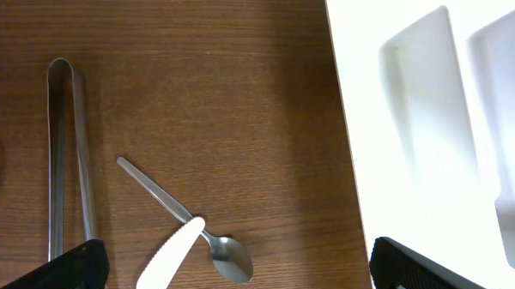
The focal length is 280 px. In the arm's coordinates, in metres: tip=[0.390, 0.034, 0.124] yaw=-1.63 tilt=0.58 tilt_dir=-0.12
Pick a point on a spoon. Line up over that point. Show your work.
Spoon: at (232, 258)
Going straight down, the gripper lands at: (233, 216)
Gap right in the image ≈ 0.000 m
Gap up in the image ≈ -0.031 m
Image right, in the arm's axes = (cos(yaw), sin(yaw)) = (cos(-1.63), sin(-1.63)) = (-0.059, -0.998)
Image up, in the arm's axes = (-sin(yaw), cos(yaw)) = (0.998, -0.059)
Move = gap right * image right + gap up * image up = 0.000 * (-0.059, -0.998) + (-0.031) * (0.998, -0.059) = (-0.031, 0.002) m
Target = tip + move = (0.390, 0.034) + (-0.031, 0.002) = (0.359, 0.036) m
Length of the move = sqrt((-0.031)^2 + 0.002^2) = 0.031 m
Lined up before moving (within 0.02 m)? 0.031 >= 0.02, so no
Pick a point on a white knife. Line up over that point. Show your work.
White knife: at (157, 275)
Going straight down, the gripper lands at: (233, 216)
Gap right in the image ≈ -0.058 m
Gap up in the image ≈ -0.046 m
Image right, in the arm's axes = (cos(yaw), sin(yaw)) = (cos(-1.63), sin(-1.63)) = (-0.059, -0.998)
Image up, in the arm's axes = (-sin(yaw), cos(yaw)) = (0.998, -0.059)
Move = gap right * image right + gap up * image up = -0.058 * (-0.059, -0.998) + (-0.046) * (0.998, -0.059) = (-0.042, 0.061) m
Target = tip + move = (0.390, 0.034) + (-0.042, 0.061) = (0.348, 0.095) m
Length of the move = sqrt((-0.042)^2 + 0.061^2) = 0.074 m
Lined up before moving (within 0.02 m)? 0.074 >= 0.02, so no
